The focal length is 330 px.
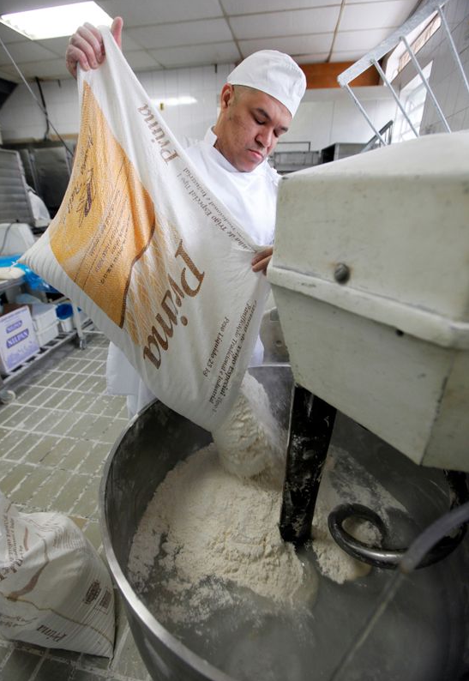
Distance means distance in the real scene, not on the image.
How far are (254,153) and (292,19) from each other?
2.44m

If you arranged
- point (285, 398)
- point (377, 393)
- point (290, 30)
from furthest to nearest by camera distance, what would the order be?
1. point (290, 30)
2. point (285, 398)
3. point (377, 393)

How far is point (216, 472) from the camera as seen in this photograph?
0.82 meters

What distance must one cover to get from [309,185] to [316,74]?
4011mm

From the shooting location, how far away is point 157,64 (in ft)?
11.2

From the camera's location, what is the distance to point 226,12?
2373 mm

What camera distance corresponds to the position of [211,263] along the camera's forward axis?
603 millimetres

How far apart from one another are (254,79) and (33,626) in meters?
1.39

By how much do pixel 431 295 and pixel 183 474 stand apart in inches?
29.5

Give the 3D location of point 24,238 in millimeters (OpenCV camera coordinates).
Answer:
(-1431, -692, 2237)

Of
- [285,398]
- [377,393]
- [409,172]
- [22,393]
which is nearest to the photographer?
[409,172]

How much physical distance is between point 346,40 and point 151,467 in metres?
3.72

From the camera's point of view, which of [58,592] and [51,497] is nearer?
[58,592]

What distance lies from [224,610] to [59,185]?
405cm

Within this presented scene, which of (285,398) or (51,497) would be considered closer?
(285,398)

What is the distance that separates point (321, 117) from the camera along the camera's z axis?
3440 millimetres

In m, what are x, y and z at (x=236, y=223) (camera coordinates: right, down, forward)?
(0.00, -0.21, 0.60)

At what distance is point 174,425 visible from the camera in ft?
2.73

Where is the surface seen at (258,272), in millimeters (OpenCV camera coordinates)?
(43, -122, 588)

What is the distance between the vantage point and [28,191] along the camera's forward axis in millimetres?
2798

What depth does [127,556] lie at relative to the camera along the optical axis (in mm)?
599

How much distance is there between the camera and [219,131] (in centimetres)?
99

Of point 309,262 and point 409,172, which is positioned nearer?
point 409,172
